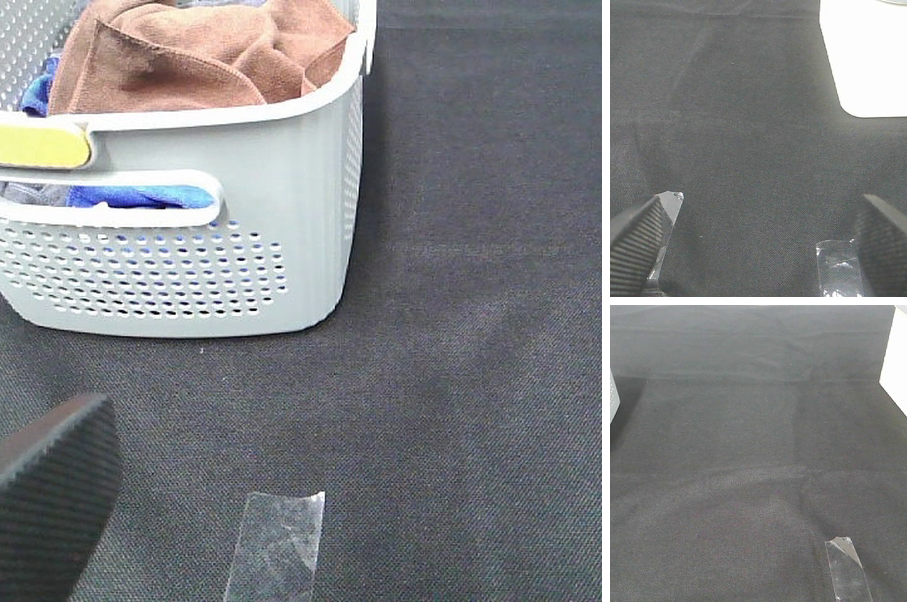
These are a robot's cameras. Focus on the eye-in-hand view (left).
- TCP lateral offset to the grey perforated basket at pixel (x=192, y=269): left by 96 millimetres
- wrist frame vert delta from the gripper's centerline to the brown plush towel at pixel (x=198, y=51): up by 62 millimetres
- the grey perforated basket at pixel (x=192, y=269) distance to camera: 360 millimetres
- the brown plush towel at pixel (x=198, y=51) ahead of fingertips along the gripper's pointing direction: 406 millimetres
